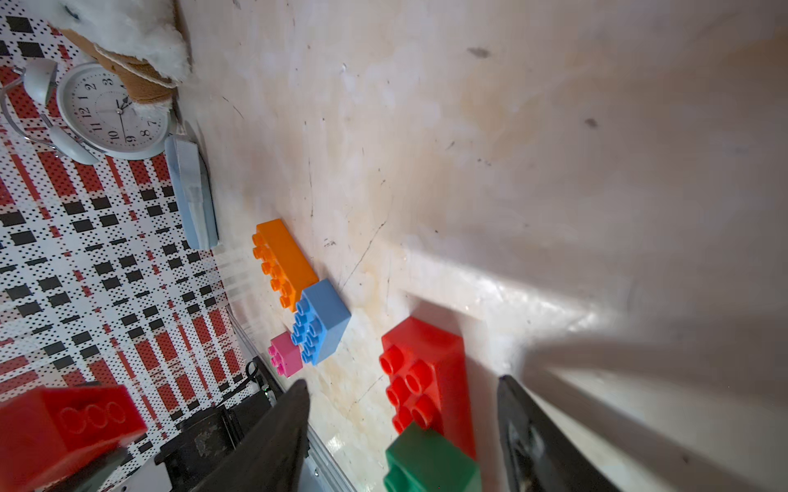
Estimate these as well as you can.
To approach the green brick at pixel (428, 463) from the side away from the pink square, do I come in from the left or right, in the camera view?

right

In a depth image where larger numbers mean farther from the camera, which would have the smaller value, the green brick at pixel (428, 463) or the orange brick at pixel (285, 263)?

the green brick

Trimming the image upward from its lower edge, which of the blue brick at pixel (321, 311) or the green brick at pixel (428, 463) is the first to be trimmed off?

the green brick

After rotating the image 180 degrees, does the orange brick at pixel (285, 263) appear to the left of the green brick at pixel (428, 463)?

no

Suppose the picture is rotated 180 degrees. Which side of the gripper would the pink square then be on, left or right?

right

